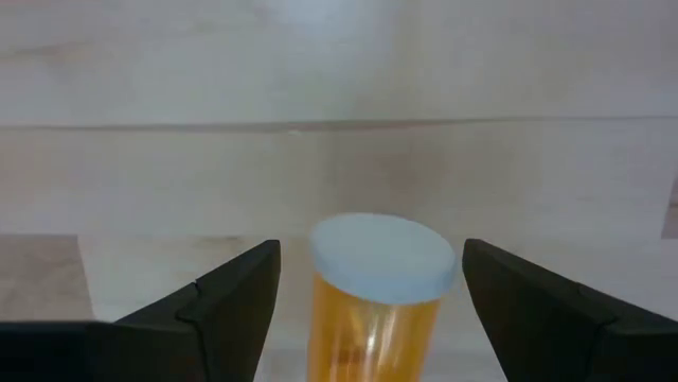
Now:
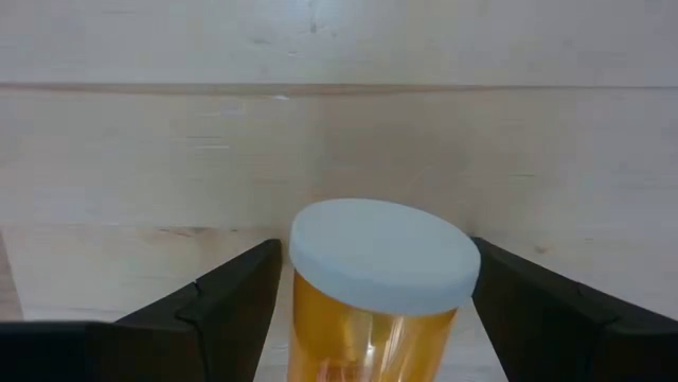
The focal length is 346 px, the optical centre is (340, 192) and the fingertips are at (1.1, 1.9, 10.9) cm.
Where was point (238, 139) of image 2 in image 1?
[267, 169]
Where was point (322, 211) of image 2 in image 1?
[335, 223]
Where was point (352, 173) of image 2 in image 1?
[359, 194]
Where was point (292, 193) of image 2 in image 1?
[311, 209]
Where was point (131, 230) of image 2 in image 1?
[182, 238]
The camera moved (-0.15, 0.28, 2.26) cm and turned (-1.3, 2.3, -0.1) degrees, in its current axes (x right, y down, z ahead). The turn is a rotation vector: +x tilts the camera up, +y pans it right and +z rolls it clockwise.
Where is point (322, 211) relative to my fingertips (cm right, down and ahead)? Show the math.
Match in image 1: (335, 223)
Lens distortion: small
Without the rotation = (335, 223) rotated by (1.3, -2.3, 0.1) degrees = (321, 215)
Disparity in y = 215 - 211 = 4 px, too small to triangulate
Depth by eye ≈ 9.7 cm
Right of the camera = (x - centre x) * depth / focal length = (322 - 340) * 9.7 / 346 = -0.5 cm
Down from the camera = (y - centre y) * depth / focal length = (211 - 192) * 9.7 / 346 = 0.5 cm
From the fingertips = (right, down, depth) - fingertips = (-0.5, 0.5, 9.7) - (1.1, 1.9, 10.9) = (-1.6, -1.4, -1.2) cm
Between the fingers? maybe
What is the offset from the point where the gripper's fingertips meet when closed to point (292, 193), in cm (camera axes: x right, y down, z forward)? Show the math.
Match in image 1: (311, 209)
Lens distortion: small
Without the rotation = (311, 209) rotated by (1.3, -2.3, 0.1) degrees = (297, 201)
Disparity in y = 201 - 193 = 8 px, too small to triangulate
Depth by eye ≈ 9.9 cm
Right of the camera = (x - centre x) * depth / focal length = (292 - 340) * 9.9 / 346 = -1.4 cm
Down from the camera = (y - centre y) * depth / focal length = (193 - 192) * 9.9 / 346 = 0.0 cm
From the fingertips = (right, down, depth) - fingertips = (-1.4, 0.0, 9.9) - (1.1, 1.9, 10.9) = (-2.5, -1.9, -1.0) cm
Between the fingers? no
